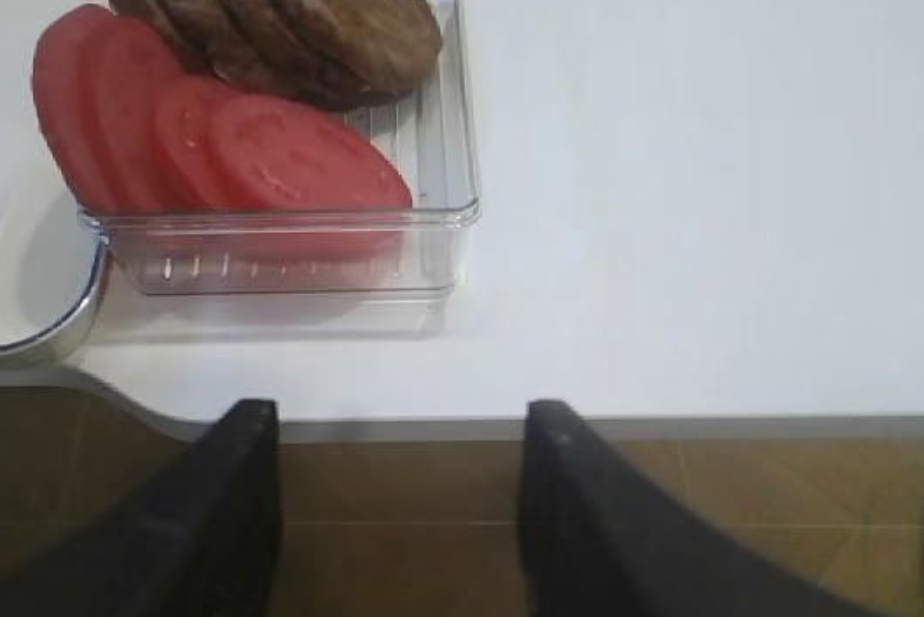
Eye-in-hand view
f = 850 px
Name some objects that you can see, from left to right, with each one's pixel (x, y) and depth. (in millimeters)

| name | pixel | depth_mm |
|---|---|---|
| red tomato slice | [58, 55] | 274 |
| red tomato slice | [126, 65] | 297 |
| red tomato slice | [182, 112] | 307 |
| red tomato slice | [271, 152] | 309 |

